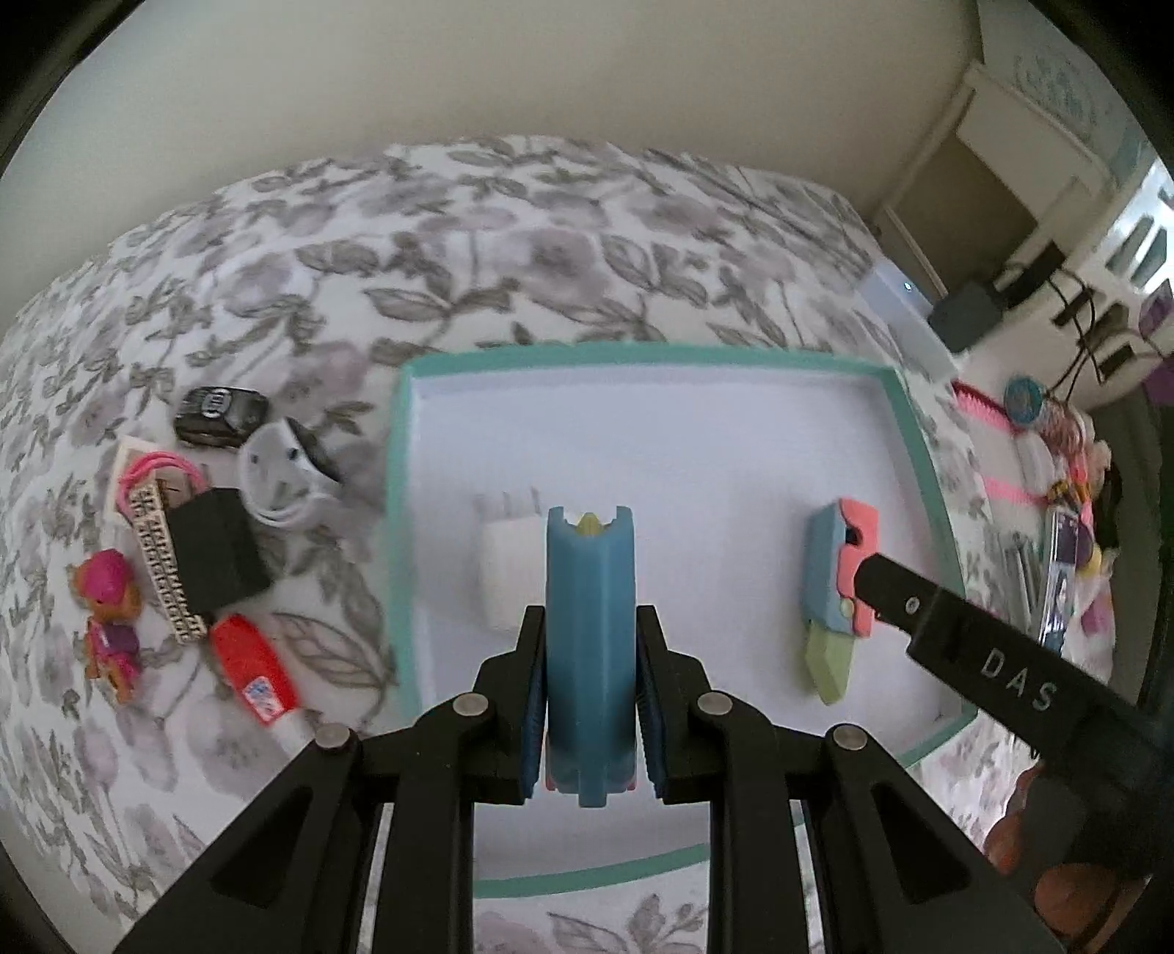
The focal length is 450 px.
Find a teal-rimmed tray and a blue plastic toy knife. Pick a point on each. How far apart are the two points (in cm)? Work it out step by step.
Teal-rimmed tray: at (400, 469), depth ≈ 17.7 cm
Blue plastic toy knife: at (588, 624), depth ≈ 8.8 cm
Offset in the image plane ≈ 8.7 cm
Depth offset = 17.7 - 8.8 = 8.9 cm
Total distance = √(offset in the image plane² + depth offset²) = √(8.7² + 8.9²) = 12.4 cm
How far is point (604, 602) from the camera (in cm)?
8.9
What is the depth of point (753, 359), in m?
0.22
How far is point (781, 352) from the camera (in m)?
0.22
